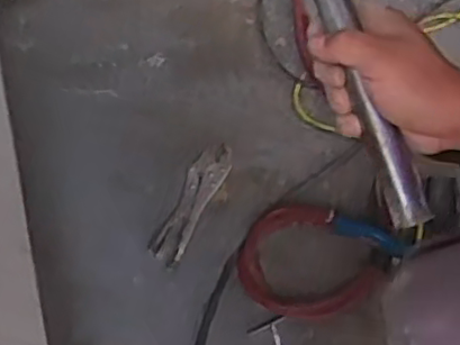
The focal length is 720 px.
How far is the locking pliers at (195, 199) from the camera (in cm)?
108.7
